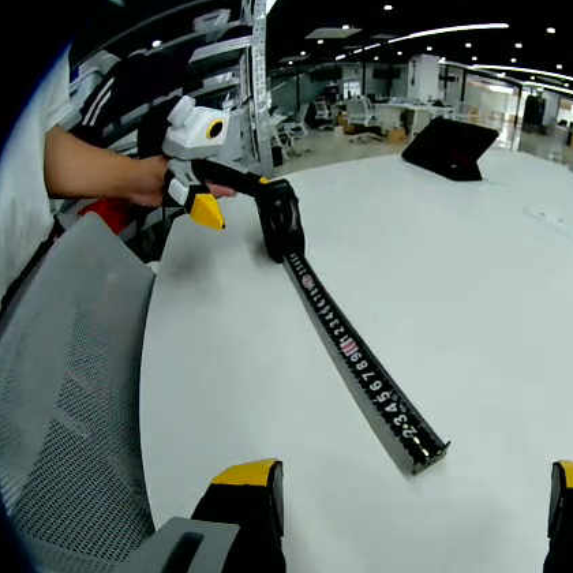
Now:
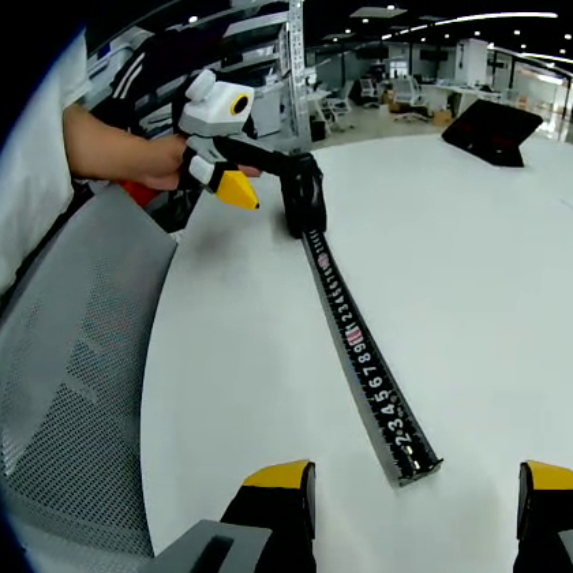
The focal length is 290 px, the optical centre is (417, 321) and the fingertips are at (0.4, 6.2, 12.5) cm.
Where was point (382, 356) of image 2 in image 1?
[379, 362]
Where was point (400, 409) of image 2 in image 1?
[402, 406]
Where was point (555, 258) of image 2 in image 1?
[522, 263]
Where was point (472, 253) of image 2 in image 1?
[445, 264]
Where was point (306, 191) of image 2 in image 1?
[285, 217]
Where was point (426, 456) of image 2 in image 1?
[433, 443]
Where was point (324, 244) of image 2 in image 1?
[306, 266]
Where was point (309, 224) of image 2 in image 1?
[288, 248]
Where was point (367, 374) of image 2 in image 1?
[367, 379]
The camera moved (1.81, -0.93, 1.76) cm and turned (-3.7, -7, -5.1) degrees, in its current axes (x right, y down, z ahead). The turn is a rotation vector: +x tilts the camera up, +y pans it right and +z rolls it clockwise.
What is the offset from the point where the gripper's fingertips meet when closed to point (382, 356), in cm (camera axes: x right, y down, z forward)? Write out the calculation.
Match in image 1: (379, 362)
Lens distortion: small
With the camera's turn undone = (379, 362) rotated by (3.7, 7, 5.1) degrees = (412, 341)
Shift in x = 412 - 382 = 30 px
Pixels from centre = 412 - 417 = -5 px
Depth = (focal length * move right - pixels from centre * move ahead) / shift = (290 * 1.81 - (-5) * 1.76) / 30 = (524.9 - (-8.8)) / 30 = 533.7 / 30 = 17.8 cm
Right of the camera = (x - centre x) * depth / focal length = (382 - 417) * 17.8 / 290 = -2.1 cm
Down from the camera = (y - centre y) * depth / focal length = (356 - 321) * 17.8 / 290 = 2.1 cm
Offset = (right, down, depth) - fingertips = (-2.1, 2.1, 17.8) - (0.4, 6.2, 12.5) = (-2.5, -4.1, 5.3) cm
Would the fingertips close on that exact spot? no
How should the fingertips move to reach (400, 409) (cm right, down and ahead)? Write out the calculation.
Match in image 1: (402, 406)
Lens distortion: small
With the camera's turn undone = (402, 406) rotated by (3.7, 7, 5.1) degrees = (431, 386)
Shift in x = 431 - 400 = 31 px
Pixels from centre = 431 - 417 = 14 px
Depth = (focal length * move right - pixels from centre * move ahead) / shift = (290 * 1.81 - 14 * 1.76) / 31 = (524.9 - 24.64) / 31 = 500.26 / 31 = 16.1 cm
Right of the camera ~ -1.0 cm
Down from the camera ~ 5.1 cm
Offset = (right, down, depth) - fingertips = (-1.0, 5.1, 16.1) - (0.4, 6.2, 12.5) = (-1.4, -1.1, 3.6) cm
Would the fingertips close on that exact spot? no
